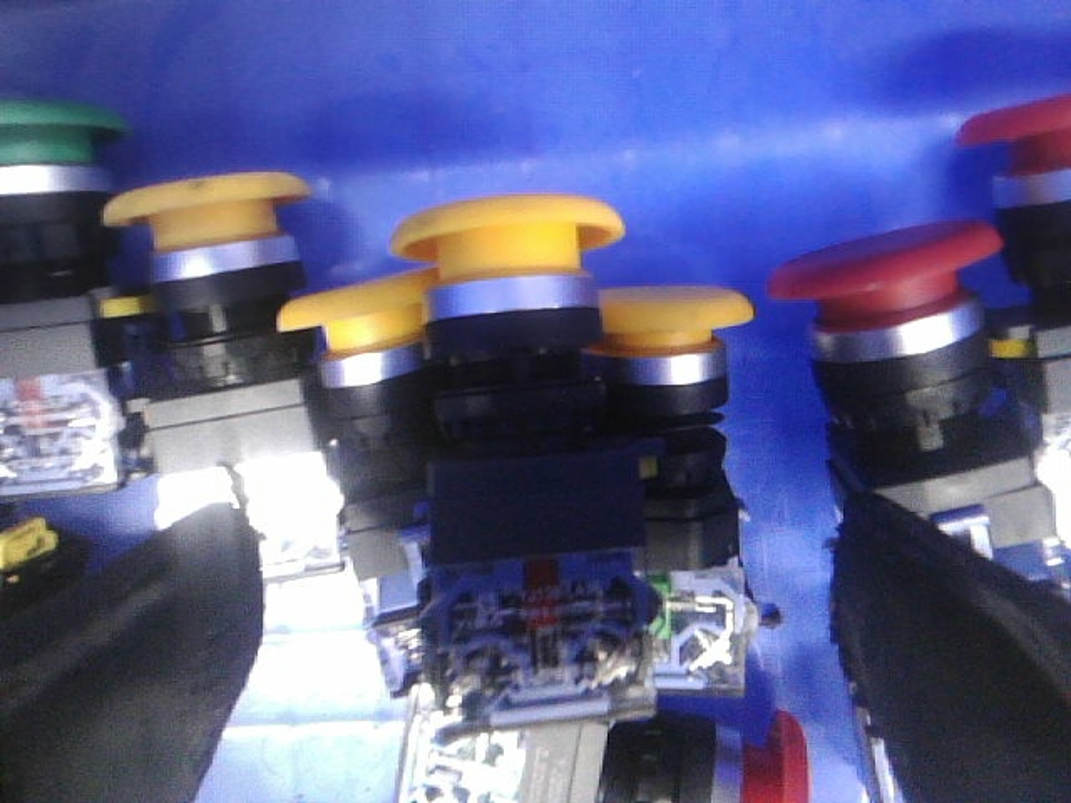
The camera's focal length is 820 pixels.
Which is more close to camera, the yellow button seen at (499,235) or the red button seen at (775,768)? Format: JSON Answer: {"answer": "yellow button"}
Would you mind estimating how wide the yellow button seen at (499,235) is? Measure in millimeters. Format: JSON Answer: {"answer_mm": 12}
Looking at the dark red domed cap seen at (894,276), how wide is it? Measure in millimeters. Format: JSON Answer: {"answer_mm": 15}
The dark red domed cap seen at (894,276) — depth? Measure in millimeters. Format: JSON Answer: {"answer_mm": 131}
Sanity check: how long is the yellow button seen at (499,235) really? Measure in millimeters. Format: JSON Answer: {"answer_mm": 37}
